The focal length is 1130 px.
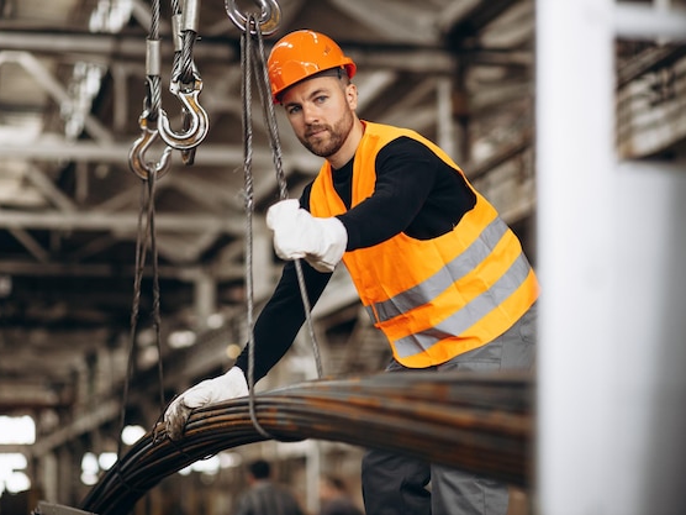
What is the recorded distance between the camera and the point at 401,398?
2.20 meters

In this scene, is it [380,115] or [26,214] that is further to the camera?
[26,214]

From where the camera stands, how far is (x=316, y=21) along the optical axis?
14.8 m

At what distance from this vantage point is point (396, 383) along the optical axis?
2253 mm

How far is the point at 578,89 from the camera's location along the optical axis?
5.70 ft

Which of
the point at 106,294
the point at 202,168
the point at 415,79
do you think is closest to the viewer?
the point at 415,79

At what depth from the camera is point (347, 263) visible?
3651mm

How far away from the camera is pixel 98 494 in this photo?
15.0 feet

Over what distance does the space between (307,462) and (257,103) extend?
726 centimetres

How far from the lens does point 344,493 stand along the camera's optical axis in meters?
12.3

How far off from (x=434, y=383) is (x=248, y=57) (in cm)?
145

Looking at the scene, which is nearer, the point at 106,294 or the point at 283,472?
the point at 283,472

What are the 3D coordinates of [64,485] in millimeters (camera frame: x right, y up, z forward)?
(-8972, -7361, 36288)

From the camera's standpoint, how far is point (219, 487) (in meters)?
25.9

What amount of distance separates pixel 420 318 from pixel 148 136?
4.58ft

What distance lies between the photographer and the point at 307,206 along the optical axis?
3.79 m

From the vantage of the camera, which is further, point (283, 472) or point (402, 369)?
point (283, 472)

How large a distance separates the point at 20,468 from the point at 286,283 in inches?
1271

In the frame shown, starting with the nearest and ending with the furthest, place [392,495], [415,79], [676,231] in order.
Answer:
1. [676,231]
2. [392,495]
3. [415,79]

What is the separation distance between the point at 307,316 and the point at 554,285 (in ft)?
4.69

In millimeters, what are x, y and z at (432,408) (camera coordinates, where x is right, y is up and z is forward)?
(167, -281, 2107)

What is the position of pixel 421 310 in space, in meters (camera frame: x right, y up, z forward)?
(0.24, -0.16, 3.46)

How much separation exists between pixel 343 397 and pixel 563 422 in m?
0.82
